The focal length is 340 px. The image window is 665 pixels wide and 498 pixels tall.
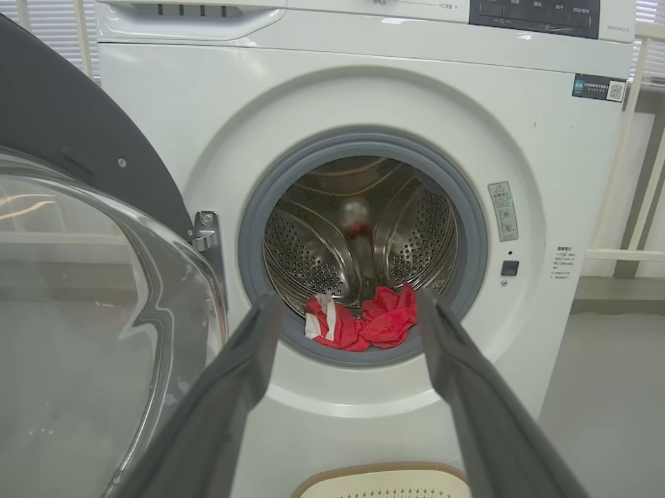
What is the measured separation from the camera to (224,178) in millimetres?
431

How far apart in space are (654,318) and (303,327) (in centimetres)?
159.6

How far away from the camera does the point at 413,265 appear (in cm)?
84.2

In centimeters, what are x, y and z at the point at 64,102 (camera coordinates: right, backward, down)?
(-18.6, -24.6, -10.3)

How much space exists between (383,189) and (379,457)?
21.33 inches

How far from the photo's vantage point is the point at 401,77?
0.386m

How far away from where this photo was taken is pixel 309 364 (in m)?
0.505

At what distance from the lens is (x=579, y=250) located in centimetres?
42.4

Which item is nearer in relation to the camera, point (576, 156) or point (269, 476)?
point (576, 156)

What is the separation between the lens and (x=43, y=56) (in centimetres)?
23.1

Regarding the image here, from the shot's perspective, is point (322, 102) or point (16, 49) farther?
point (322, 102)

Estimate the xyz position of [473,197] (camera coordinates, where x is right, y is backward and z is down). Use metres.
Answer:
(0.183, -0.425, -0.067)

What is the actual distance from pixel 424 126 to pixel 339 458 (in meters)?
0.521

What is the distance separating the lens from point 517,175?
41.5cm

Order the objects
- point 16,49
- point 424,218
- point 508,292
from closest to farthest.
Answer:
1. point 16,49
2. point 508,292
3. point 424,218

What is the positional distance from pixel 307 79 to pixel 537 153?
0.286 m

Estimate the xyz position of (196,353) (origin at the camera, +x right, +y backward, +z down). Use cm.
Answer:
(-12.9, -32.6, 10.0)

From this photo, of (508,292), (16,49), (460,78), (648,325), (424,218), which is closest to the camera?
(16,49)

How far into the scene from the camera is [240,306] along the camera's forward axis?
18.71 inches

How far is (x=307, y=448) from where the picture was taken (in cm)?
52.8

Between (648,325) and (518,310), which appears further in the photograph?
(648,325)

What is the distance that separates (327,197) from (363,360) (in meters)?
0.423

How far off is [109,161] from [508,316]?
0.508 meters
